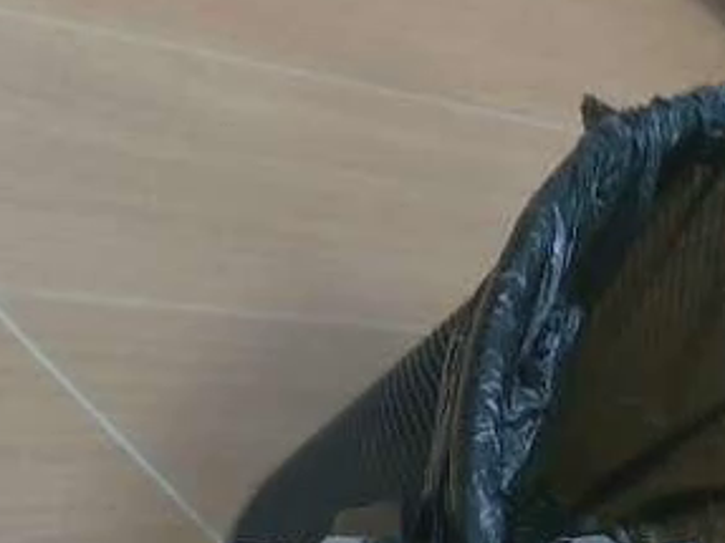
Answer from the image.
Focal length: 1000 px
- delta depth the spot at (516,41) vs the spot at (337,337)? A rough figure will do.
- 129 mm
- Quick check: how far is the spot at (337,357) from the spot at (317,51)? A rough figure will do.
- 173 mm
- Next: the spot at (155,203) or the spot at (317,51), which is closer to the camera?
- the spot at (155,203)
